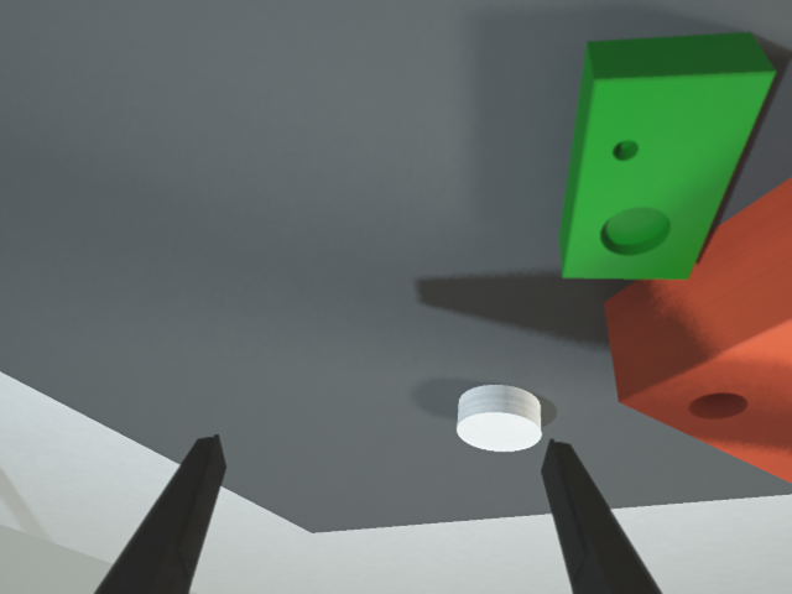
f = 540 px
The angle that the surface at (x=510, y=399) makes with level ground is 90 degrees.
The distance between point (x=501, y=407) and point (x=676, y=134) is 0.141m.
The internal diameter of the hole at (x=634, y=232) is 0.017m.
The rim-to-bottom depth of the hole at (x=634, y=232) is 0.004m.
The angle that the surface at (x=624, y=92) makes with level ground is 0 degrees.
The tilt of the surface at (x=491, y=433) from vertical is 90 degrees.
